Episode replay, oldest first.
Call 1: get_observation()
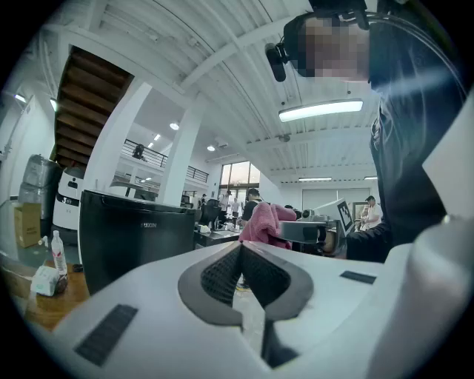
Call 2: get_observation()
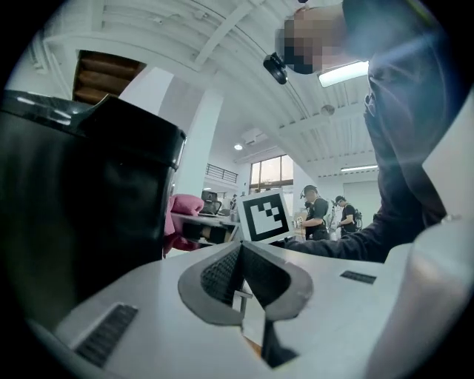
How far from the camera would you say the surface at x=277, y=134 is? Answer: 2.11 meters.
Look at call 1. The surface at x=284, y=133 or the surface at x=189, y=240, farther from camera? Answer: The surface at x=284, y=133.
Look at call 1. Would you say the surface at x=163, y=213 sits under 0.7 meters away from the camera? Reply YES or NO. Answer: YES.
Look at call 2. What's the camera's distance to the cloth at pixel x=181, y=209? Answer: 0.16 meters.
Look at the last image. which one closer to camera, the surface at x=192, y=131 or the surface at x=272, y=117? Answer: The surface at x=192, y=131.
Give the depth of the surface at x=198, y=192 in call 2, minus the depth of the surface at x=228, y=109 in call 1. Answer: -0.84 meters.
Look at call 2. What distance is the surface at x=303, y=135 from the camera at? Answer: 2.24 meters.
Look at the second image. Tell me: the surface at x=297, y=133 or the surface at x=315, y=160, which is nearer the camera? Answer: The surface at x=297, y=133.
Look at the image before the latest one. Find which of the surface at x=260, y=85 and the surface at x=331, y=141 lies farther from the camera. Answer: The surface at x=331, y=141.
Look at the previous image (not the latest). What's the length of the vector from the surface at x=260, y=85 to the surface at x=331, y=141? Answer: 2.04 meters.
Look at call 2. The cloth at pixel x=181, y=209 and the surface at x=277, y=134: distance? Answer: 2.40 meters.
